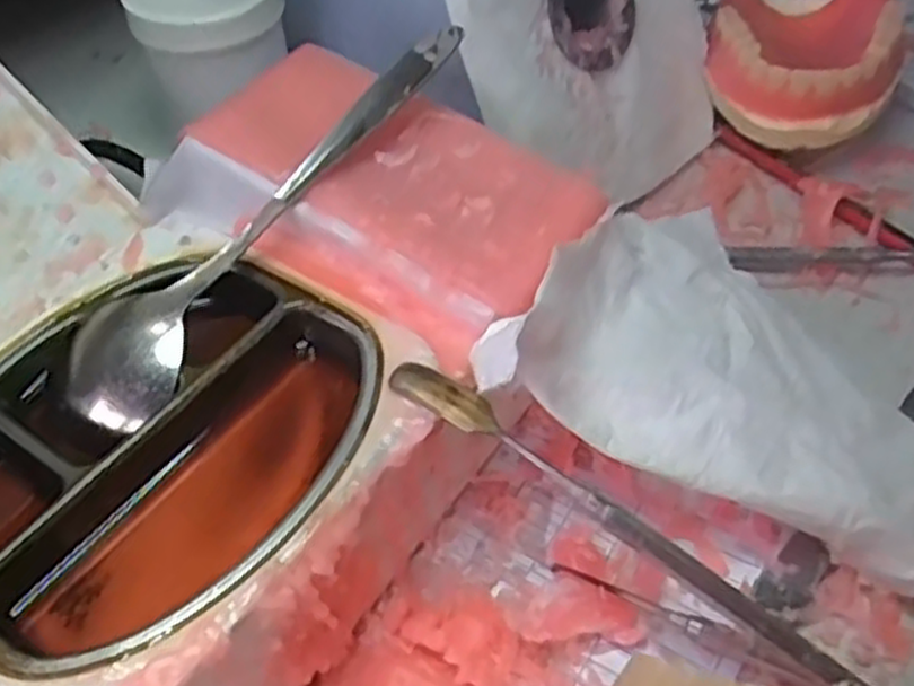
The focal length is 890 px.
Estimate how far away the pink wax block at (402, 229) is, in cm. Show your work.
Opposite edges: (190, 125), (533, 299)
Actual span ≈ 10.7 cm
Apparent span = sqrt((533 - 190)^2 + (299 - 125)^2) = 385 px
Depth = focal length * actual span / apparent span = 890 * 10.7 / 385 = 24.7 cm
